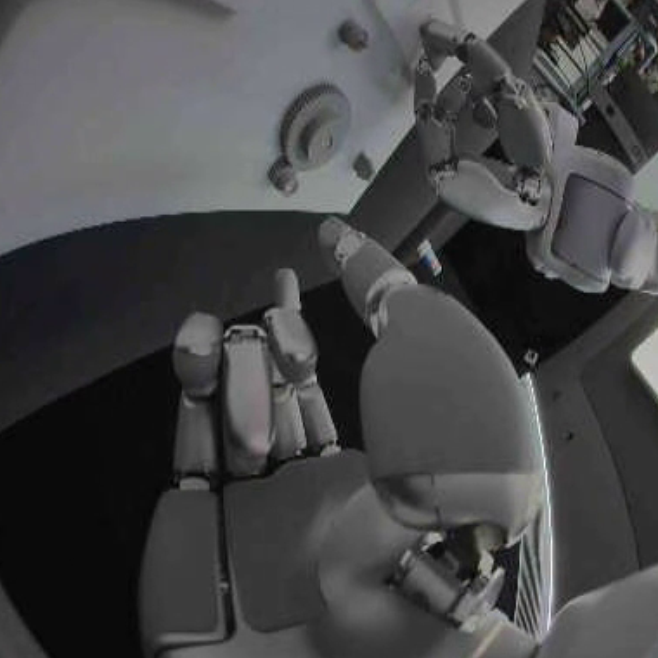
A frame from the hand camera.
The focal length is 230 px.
Please verify whether the lens is less than 0.07 metres from point x=305, y=90. -> Nope.
Tell me the distance from the viewpoint to point x=374, y=146. -> Close to 0.228 metres.
between point x=142, y=296 and point x=388, y=177 which is further from camera -> That would be point x=388, y=177.
What's the depth to point x=316, y=137? -> 0.143 metres or so.
I want to know how far point x=160, y=248 is from the camera. -> The depth is 0.152 metres.
What distance separates point x=175, y=116 from the camera? -> About 0.088 metres from the camera.
